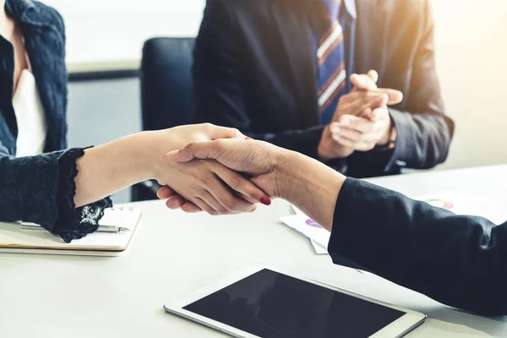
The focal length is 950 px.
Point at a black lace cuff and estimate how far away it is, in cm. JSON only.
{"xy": [66, 204], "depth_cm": 128.3}
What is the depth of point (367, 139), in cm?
167.4
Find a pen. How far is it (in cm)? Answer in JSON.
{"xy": [99, 230], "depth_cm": 131.4}
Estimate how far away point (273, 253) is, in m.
1.261
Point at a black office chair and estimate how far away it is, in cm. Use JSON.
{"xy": [164, 93], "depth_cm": 189.1}
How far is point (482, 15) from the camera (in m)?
2.447
